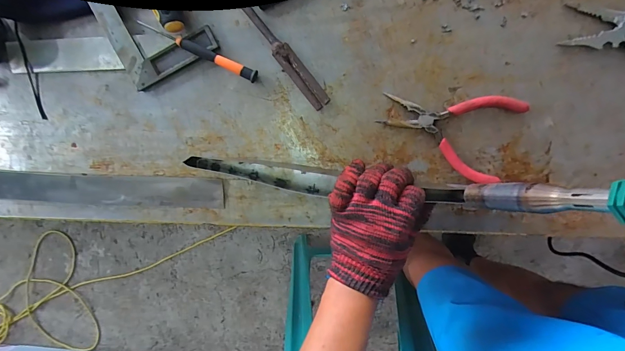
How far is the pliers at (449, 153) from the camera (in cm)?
37.0
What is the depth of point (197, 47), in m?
0.376
